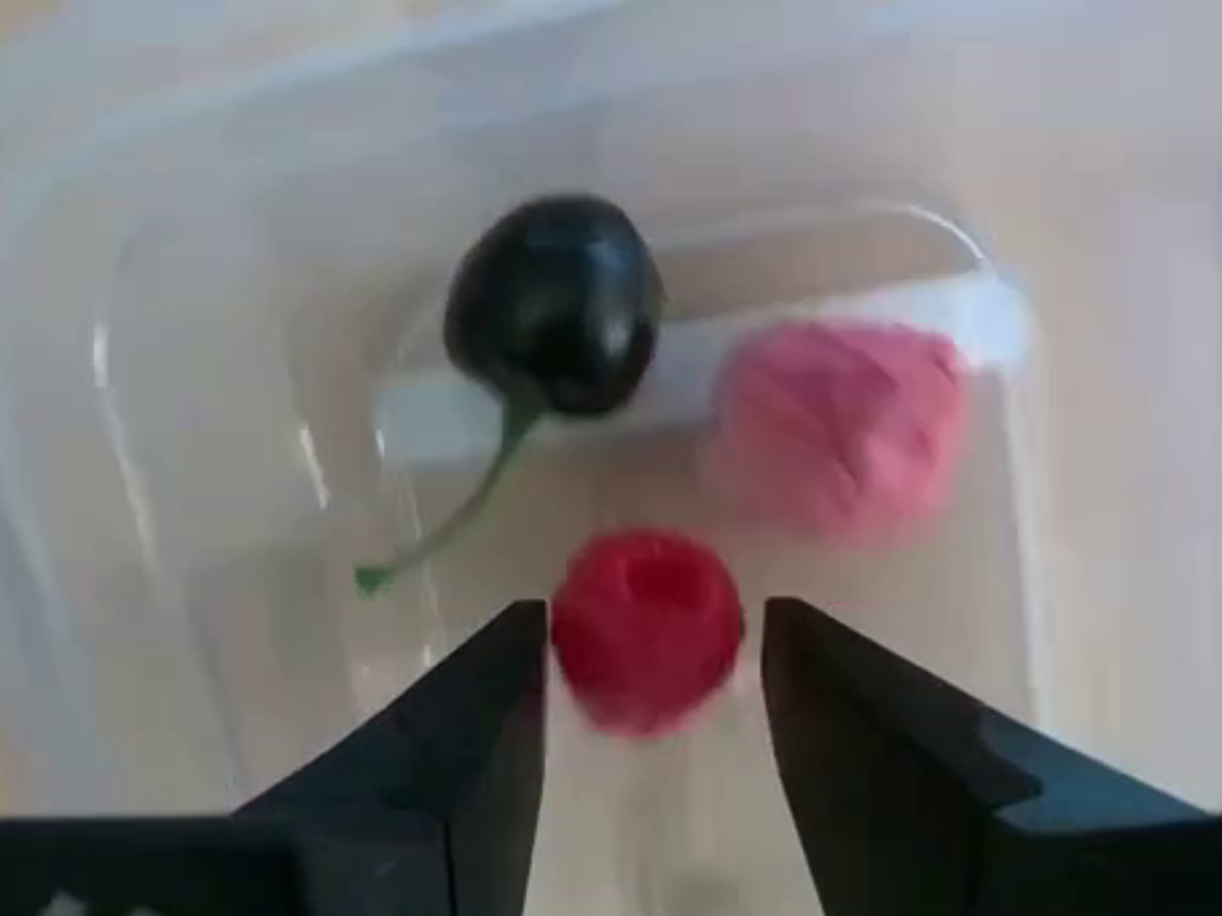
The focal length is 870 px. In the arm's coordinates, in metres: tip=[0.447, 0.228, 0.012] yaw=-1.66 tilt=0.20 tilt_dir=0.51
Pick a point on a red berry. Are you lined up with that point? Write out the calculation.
Red berry: pixel (645, 627)
Going straight down, the gripper lands at: (658, 638)
Offset right in the image ≈ -0.001 m
Offset up in the image ≈ 0.005 m
Image right, in the arm's axes = (cos(yaw), sin(yaw)) = (cos(-1.66), sin(-1.66)) = (-0.089, -0.996)
Image up, in the arm's axes = (-sin(yaw), cos(yaw)) = (0.996, -0.089)
Move = offset right · image right + offset up · image up = -0.001 · (-0.089, -0.996) + 0.005 · (0.996, -0.089) = (0.005, 0.001) m
Target = tip + move = (0.447, 0.228) + (0.005, 0.001) = (0.452, 0.229) m
Distance to move = √(0.005² + 0.001²) = 0.005 m
Lined up (within 0.02 m)? 0.005 < 0.02, so yes
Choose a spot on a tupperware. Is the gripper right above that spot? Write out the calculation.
Tupperware: pixel (33, 321)
Going straight down, the gripper lands at: (658, 638)
Offset right in the image ≈ -0.079 m
Offset up in the image ≈ 0.039 m
Image right, in the arm's axes = (cos(yaw), sin(yaw)) = (cos(-1.66), sin(-1.66)) = (-0.089, -0.996)
Image up, in the arm's axes = (-sin(yaw), cos(yaw)) = (0.996, -0.089)
Move = offset right · image right + offset up · image up = -0.079 · (-0.089, -0.996) + 0.039 · (0.996, -0.089) = (0.046, 0.075) m
Target = tip + move = (0.447, 0.228) + (0.046, 0.075) = (0.493, 0.303) m
Distance to move = √(0.046² + 0.075²) = 0.088 m
Lined up (within 0.02 m)? 0.088 ≥ 0.02, so no
